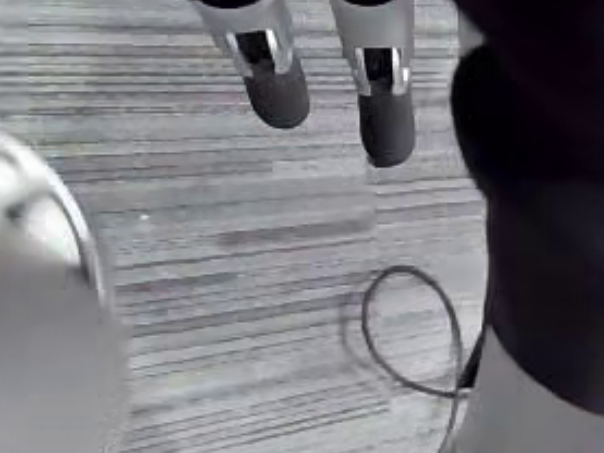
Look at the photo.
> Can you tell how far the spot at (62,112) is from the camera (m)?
In camera coordinates, the spot at (62,112) has a depth of 0.535 meters.
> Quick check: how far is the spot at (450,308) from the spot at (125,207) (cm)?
The 3D distance between the spot at (450,308) and the spot at (125,207) comes to 27.2 centimeters.
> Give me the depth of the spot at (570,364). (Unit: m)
The camera sees the spot at (570,364) at a depth of 0.090 meters.
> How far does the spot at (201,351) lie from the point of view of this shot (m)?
The estimated depth of the spot at (201,351) from the camera is 0.543 meters.
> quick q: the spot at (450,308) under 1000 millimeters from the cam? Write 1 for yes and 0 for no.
1
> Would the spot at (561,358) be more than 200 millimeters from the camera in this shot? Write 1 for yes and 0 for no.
0
